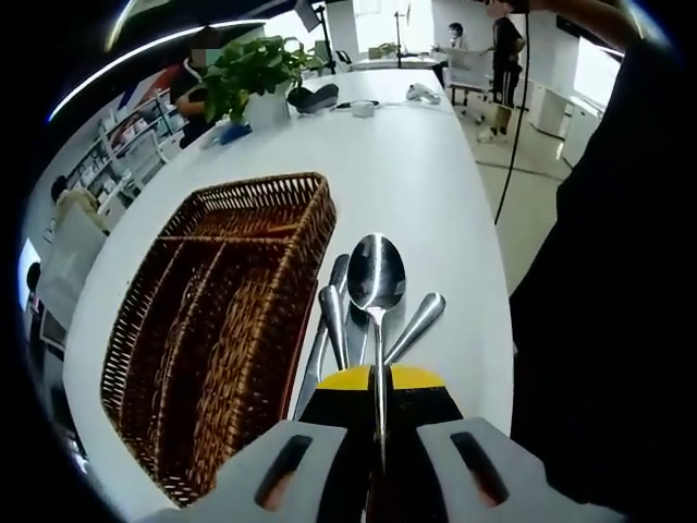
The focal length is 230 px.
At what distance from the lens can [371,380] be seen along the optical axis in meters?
0.09

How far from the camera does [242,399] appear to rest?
0.11 meters

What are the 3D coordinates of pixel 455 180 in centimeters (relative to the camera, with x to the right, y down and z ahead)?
(11.8, -12.1, 28.6)

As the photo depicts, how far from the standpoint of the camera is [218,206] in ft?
0.96

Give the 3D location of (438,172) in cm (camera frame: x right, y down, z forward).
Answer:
(9.7, -13.6, 30.0)

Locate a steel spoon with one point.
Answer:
(376,280)

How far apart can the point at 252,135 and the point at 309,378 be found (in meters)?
0.68

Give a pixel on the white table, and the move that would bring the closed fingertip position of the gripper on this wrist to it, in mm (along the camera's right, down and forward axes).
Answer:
[404,153], offset (58, -238, 215)

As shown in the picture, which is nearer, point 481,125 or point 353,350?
point 353,350

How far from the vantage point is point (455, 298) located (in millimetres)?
189

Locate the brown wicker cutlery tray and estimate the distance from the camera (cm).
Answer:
[206,328], 16.8 cm

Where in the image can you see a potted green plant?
(252,74)

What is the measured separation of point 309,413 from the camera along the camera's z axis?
2.68 inches

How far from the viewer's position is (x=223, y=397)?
0.479ft

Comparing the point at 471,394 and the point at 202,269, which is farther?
the point at 202,269

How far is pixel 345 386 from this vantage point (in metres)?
0.09

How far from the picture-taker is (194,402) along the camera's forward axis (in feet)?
0.45

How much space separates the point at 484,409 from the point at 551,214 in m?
1.66

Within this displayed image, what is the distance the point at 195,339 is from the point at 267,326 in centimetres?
8.9

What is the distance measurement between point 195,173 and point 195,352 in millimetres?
548

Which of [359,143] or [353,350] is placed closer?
[353,350]
